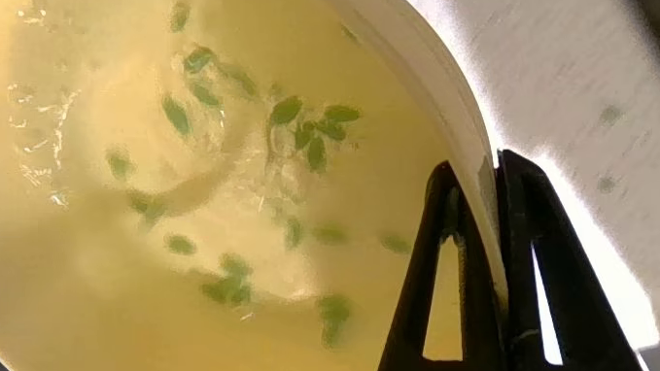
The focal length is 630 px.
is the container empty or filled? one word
Filled
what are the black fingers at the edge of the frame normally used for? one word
Gripping
What is the distance between the camera and the spot at (391,207)? No need to be exact.
164 mm
Please report the distance between the lens and the spot at (316,279). No need to be exact.
186 mm
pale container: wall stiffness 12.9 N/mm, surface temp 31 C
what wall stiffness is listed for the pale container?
The listed wall stiffness is 12.9 N/mm.
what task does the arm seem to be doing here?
The gripper seems to be grasping the rim of the pale container, maybe to move it.
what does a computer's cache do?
Keeps frequently used data quick to access
Work out how far the bowl at (48,284) is from the camera's viewpoint. No need to be exact.
188 mm
